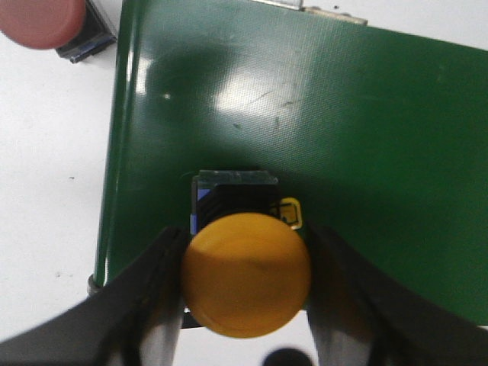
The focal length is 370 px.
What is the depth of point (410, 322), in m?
0.07
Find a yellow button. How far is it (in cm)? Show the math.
Pixel: (246, 274)
Edges: (181, 275), (310, 275)
Size in pixels = 310 - 181 = 129 px
True size: about 3.8 cm
Distance from the camera = focal length * true size / size in pixels = 370 * 3.8 / 129 = 10.9 cm
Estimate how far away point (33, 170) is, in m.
0.24
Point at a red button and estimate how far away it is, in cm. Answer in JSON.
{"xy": [41, 24], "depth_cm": 15.6}
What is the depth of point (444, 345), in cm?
6.0
